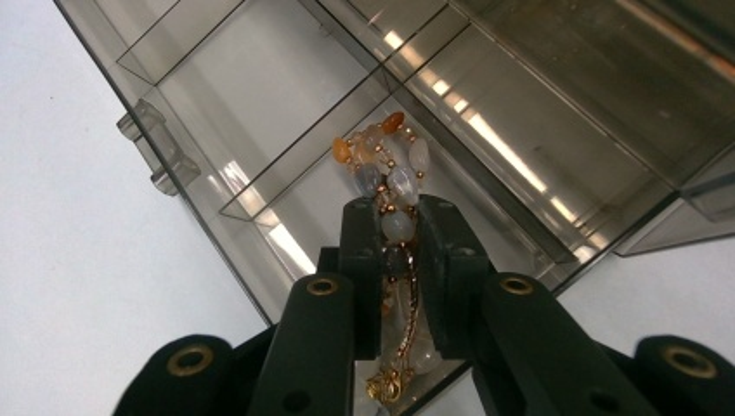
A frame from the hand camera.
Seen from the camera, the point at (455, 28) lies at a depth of 12.5 cm.
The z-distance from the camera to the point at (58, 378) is 13.3 cm.
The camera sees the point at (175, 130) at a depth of 14.0 cm.
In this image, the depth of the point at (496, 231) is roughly 11.1 cm.
